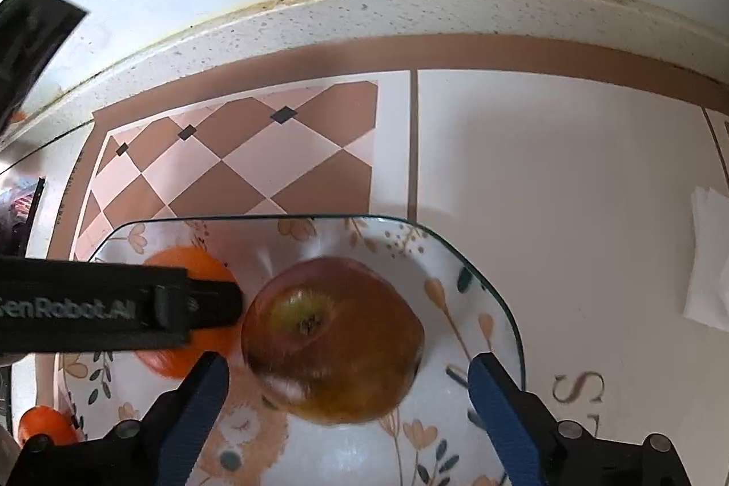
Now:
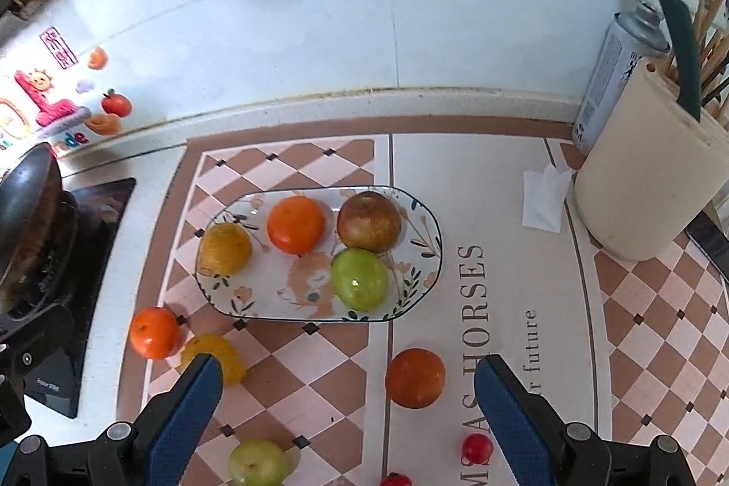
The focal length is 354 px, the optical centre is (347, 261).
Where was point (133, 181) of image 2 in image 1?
[42, 183]
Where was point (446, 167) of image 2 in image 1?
[541, 153]
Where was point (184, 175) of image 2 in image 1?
[82, 173]
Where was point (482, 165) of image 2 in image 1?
[614, 155]
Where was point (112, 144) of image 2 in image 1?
[22, 133]
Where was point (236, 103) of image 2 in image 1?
[135, 47]
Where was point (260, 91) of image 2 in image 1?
[160, 19]
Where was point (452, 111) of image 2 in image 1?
[541, 29]
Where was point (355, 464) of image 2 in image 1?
out of view
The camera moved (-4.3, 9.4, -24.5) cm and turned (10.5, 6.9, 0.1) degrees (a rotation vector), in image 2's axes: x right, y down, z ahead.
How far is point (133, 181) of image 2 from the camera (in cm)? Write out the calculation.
Match in image 1: (42, 183)
Lens distortion: too large to triangulate
Estimated depth ≈ 51.1 cm
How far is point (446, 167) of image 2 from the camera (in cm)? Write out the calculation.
Match in image 1: (541, 153)
Lens distortion: too large to triangulate
Estimated depth ≈ 42.7 cm
